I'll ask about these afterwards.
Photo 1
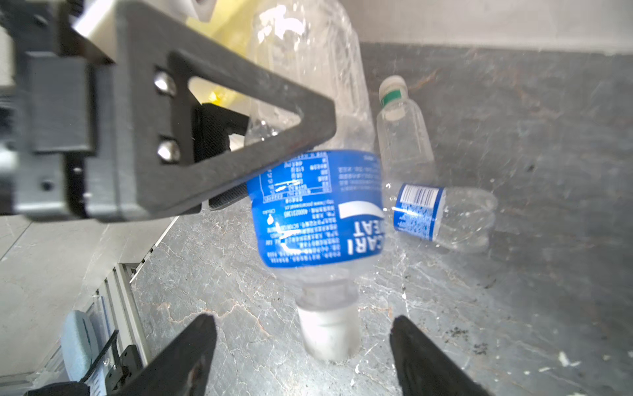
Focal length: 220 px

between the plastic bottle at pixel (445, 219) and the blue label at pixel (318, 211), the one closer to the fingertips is the blue label.
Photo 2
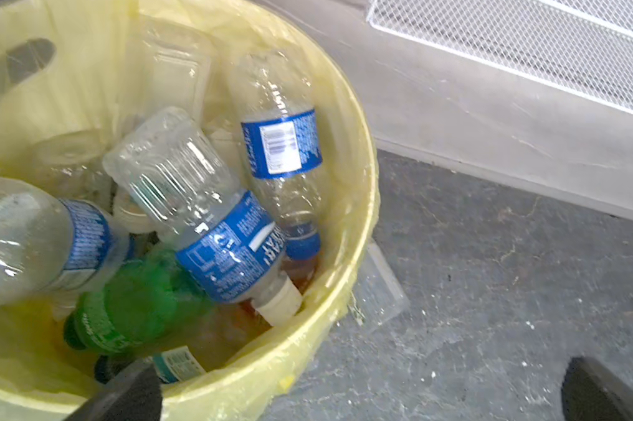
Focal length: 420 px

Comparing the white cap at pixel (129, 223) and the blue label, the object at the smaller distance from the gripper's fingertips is the blue label.
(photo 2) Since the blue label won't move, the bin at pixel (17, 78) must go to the right in the image to meet it.
